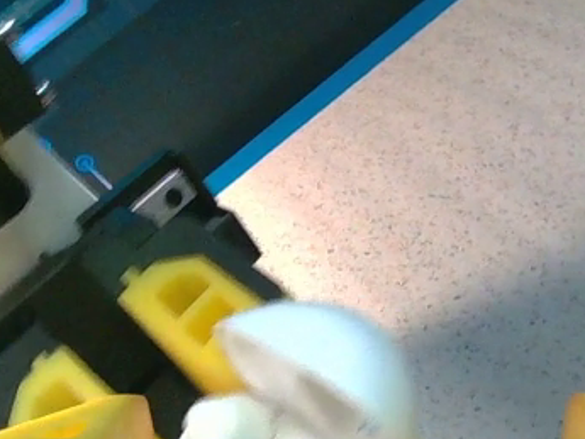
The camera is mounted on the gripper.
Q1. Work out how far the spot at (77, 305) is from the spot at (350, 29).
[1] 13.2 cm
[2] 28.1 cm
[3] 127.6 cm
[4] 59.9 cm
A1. 4

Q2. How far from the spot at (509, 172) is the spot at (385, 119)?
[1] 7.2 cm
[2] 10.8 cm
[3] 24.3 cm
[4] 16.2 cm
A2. 4

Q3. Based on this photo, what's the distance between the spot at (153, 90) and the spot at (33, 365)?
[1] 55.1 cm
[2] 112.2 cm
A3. 1

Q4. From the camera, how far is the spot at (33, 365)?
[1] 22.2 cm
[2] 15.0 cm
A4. 2

